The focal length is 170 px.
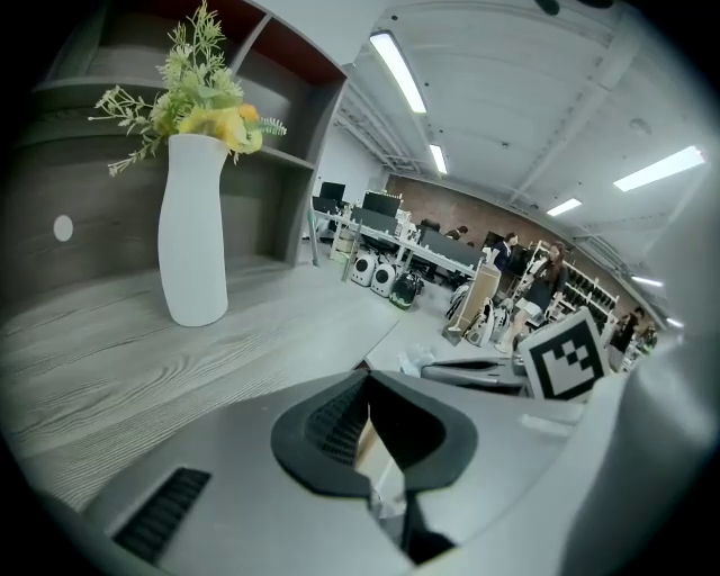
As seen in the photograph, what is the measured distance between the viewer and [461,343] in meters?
1.727

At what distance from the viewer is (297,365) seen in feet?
0.644

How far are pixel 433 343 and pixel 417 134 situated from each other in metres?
3.738

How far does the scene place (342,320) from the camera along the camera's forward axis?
0.313 m

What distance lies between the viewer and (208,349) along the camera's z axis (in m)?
0.162

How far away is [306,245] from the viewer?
3.419 m

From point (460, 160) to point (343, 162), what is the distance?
2.685 metres

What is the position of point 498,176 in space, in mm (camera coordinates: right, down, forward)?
(3001, -2448, 2719)

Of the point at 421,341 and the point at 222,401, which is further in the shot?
the point at 421,341

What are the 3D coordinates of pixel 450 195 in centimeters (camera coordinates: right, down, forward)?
(244.8, -255.6, 405.0)

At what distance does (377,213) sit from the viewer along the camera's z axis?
2409 millimetres

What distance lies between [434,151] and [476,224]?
2.331m

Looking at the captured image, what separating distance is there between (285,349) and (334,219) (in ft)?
9.557

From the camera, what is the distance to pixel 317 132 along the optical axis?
34.0 cm

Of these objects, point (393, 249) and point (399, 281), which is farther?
point (393, 249)

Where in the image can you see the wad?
(419, 363)

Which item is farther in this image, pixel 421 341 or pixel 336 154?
pixel 336 154

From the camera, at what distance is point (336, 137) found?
3038 millimetres
